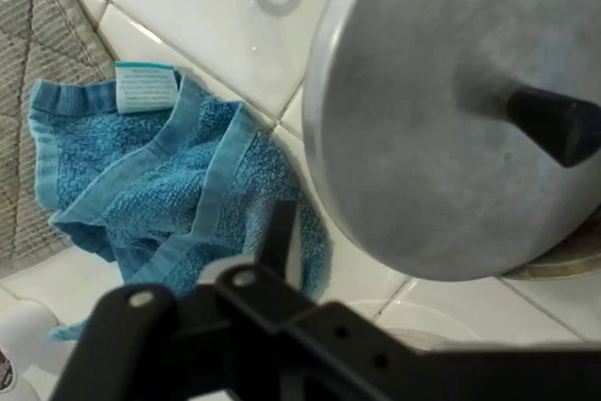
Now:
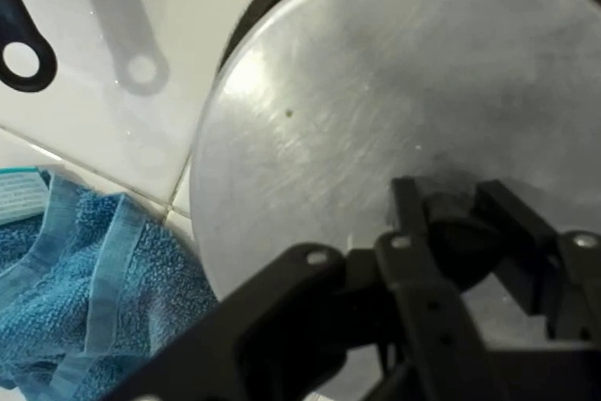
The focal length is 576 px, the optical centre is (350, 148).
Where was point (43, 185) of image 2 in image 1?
[174, 83]
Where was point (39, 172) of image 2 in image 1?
[173, 71]
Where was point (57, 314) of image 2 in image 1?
[176, 195]
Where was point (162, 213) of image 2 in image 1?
[270, 126]
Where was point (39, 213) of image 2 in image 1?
[166, 107]
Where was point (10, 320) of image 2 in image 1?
[138, 192]
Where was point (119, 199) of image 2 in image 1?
[237, 106]
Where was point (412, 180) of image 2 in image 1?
moved
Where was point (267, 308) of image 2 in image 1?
on the gripper
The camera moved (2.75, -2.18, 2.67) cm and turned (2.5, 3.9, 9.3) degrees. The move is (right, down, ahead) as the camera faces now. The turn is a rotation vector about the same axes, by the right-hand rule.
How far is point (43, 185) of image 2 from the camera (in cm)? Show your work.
In image 1: (174, 83)
Lens distortion: small
With the camera's turn undone = (174, 83) rotated by (-2.5, -3.9, -9.3) degrees = (124, 140)
Shift in x = 124 - 43 = 81 px
Pixels from centre = 124 - 350 = -226 px
Depth = (focal length * move right - pixels from centre * move ahead) / shift = (576 * 2.75 - (-226) * 2.67) / 81 = (1584 - (-603.42)) / 81 = 2187.42 / 81 = 27.0 cm
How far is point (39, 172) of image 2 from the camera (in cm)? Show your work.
In image 1: (173, 71)
Lens distortion: small
With the camera's turn undone = (173, 71) rotated by (-2.5, -3.9, -9.3) degrees = (122, 128)
Shift in x = 122 - 39 = 83 px
Pixels from centre = 122 - 350 = -228 px
Depth = (focal length * move right - pixels from centre * move ahead) / shift = (576 * 2.75 - (-228) * 2.67) / 83 = (1584 - (-608.76)) / 83 = 2192.76 / 83 = 26.4 cm
